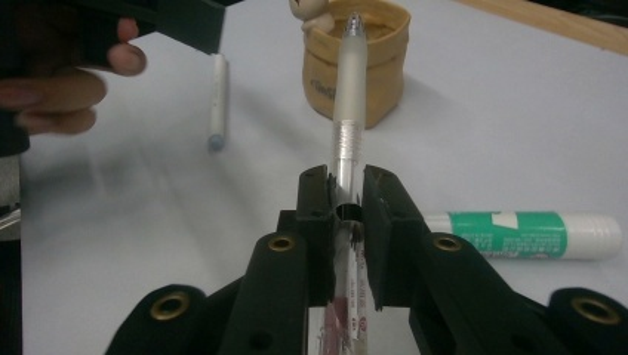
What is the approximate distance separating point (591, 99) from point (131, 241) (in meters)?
0.369

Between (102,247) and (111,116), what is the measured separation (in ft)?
0.526

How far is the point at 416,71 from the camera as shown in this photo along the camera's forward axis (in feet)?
1.022

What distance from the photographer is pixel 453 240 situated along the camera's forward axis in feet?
0.229

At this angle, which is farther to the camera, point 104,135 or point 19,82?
point 104,135

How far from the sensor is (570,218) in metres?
0.169

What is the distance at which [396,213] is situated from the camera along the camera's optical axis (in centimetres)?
7.3

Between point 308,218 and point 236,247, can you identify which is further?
point 236,247

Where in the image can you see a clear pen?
(348,82)

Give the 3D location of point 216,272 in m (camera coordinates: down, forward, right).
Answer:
(0.059, 0.197, -0.059)

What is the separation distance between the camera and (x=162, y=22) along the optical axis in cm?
16.6

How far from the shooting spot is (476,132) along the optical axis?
250 mm

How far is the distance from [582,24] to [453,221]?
0.365 meters

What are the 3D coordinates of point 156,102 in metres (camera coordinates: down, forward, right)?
(-0.076, 0.327, -0.160)

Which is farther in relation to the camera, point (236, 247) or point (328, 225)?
point (236, 247)

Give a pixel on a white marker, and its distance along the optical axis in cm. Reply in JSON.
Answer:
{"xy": [218, 101], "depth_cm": 30.0}

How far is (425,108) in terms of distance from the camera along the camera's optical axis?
0.275 metres

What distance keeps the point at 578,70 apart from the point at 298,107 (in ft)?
0.829

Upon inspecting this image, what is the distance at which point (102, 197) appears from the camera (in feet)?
0.816

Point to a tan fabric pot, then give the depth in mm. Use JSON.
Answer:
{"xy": [384, 77], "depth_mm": 233}
